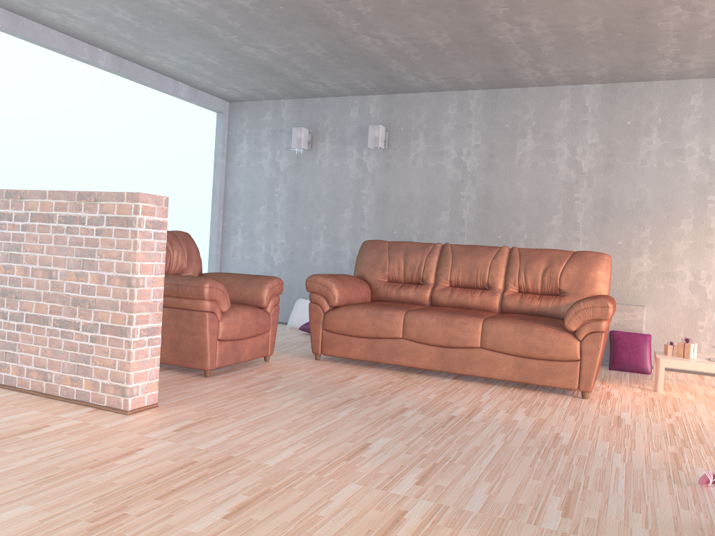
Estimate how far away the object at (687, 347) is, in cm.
439.9
